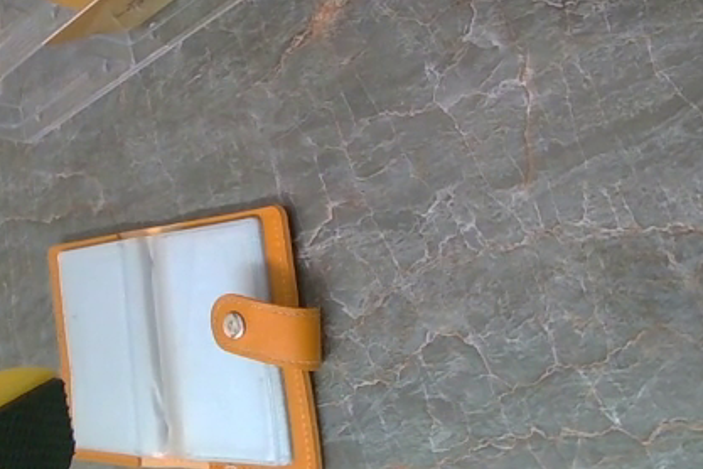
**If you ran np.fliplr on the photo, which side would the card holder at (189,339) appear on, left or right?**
right

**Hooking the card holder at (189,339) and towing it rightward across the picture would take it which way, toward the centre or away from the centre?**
toward the centre

